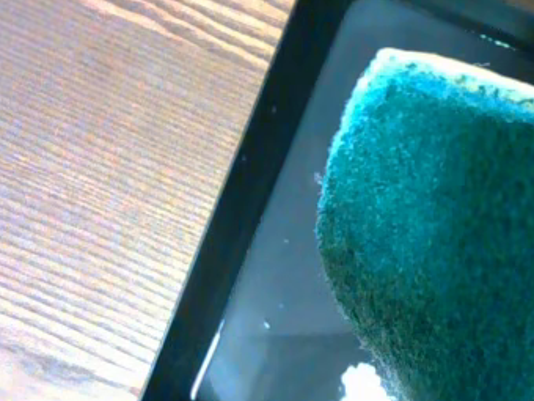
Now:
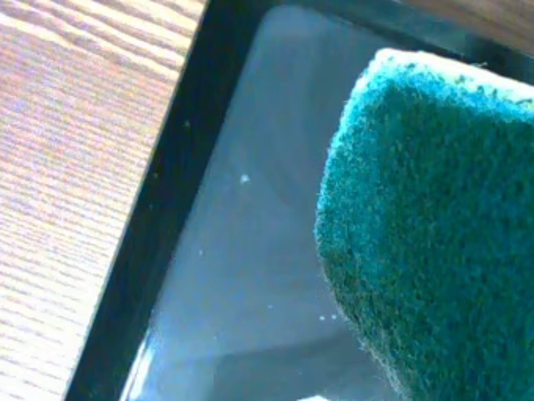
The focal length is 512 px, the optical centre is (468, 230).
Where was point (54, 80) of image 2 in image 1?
[153, 67]
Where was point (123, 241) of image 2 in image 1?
[209, 221]
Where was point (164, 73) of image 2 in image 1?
[253, 61]
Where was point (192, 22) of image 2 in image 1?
[281, 13]
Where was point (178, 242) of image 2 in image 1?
[258, 225]
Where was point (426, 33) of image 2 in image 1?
[505, 25]
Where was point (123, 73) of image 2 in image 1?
[215, 60]
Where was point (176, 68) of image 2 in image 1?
[265, 57]
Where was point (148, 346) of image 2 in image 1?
[227, 322]
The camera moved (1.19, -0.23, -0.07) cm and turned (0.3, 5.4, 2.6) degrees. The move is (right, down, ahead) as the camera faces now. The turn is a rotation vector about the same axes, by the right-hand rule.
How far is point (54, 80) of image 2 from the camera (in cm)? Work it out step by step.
In image 1: (153, 67)
Lens distortion: too large to triangulate
Estimated depth ≈ 25.3 cm
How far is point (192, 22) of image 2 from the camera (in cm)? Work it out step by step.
In image 1: (281, 13)
Lens distortion: small
Without the rotation = (281, 13) rotated by (-0.3, -5.4, -2.6) degrees = (215, 17)
Disparity in x = 215 − 192 = 23 px
Pixels from centre = 215 − 468 = -253 px
Depth = (focal length × move right − pixels from centre × move ahead) / disparity = (512 × 1.19 − (-253) × (-0.07)) / 23 = (609.28 − 17.71) / 23 = 591.57 / 23 = 25.7 cm
